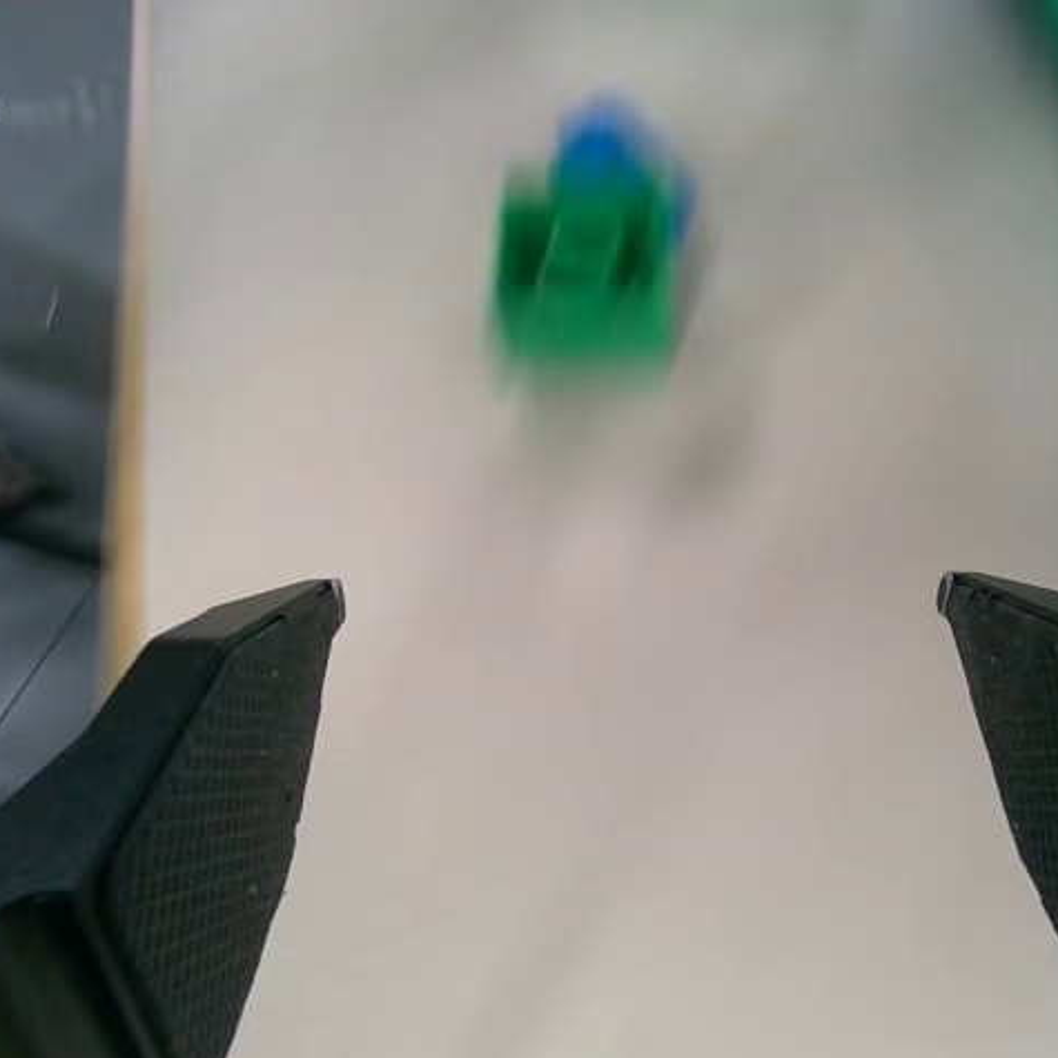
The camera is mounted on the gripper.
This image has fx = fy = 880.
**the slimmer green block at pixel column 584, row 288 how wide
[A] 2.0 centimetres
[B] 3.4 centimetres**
[B]

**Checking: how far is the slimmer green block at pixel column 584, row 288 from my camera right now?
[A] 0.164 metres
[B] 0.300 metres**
[A]

